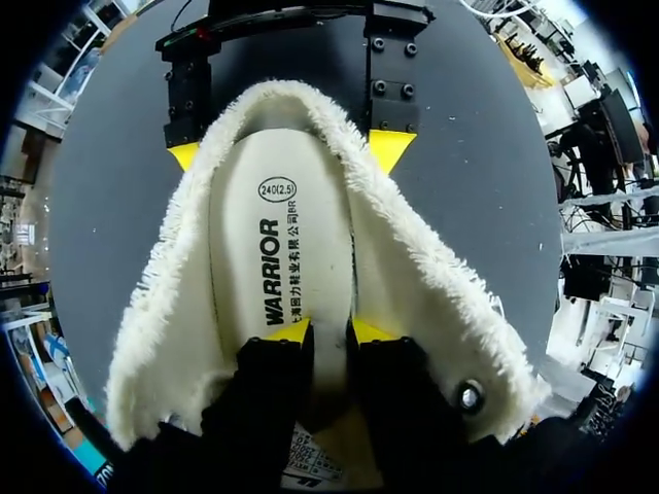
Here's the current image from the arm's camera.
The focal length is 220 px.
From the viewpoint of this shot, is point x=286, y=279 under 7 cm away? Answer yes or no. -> no
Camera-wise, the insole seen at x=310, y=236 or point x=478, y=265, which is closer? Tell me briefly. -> Should be the insole seen at x=310, y=236.
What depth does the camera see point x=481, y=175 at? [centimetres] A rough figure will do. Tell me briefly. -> 12 cm, roughly.
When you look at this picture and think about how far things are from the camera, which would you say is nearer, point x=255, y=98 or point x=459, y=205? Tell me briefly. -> Closer: point x=255, y=98
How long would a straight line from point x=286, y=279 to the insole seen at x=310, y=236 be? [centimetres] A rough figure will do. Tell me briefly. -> approx 2 cm
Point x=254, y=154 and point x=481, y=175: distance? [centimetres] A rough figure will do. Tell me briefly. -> Estimated: 14 cm.
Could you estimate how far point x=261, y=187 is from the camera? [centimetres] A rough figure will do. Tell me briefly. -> Roughly 9 cm from the viewpoint.
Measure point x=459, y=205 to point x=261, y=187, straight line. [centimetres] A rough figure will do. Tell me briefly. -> About 12 cm, straight-line.
